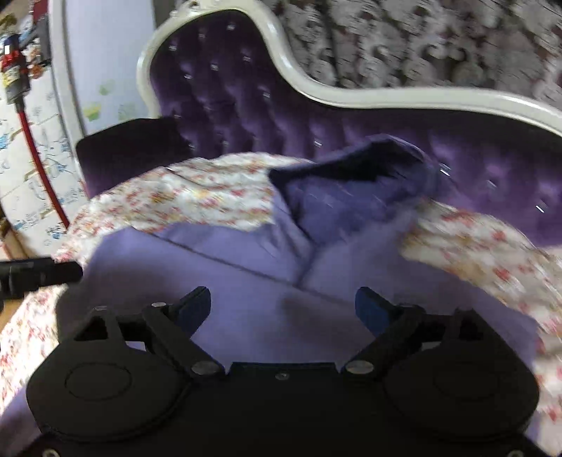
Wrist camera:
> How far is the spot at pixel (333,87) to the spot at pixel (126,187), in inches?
21.7 inches
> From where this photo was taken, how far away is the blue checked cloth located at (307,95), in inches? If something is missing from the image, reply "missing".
missing
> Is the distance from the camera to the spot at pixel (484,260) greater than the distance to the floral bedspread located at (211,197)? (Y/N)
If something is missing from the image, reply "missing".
N
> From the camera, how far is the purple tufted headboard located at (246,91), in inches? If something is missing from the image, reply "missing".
24.5 inches
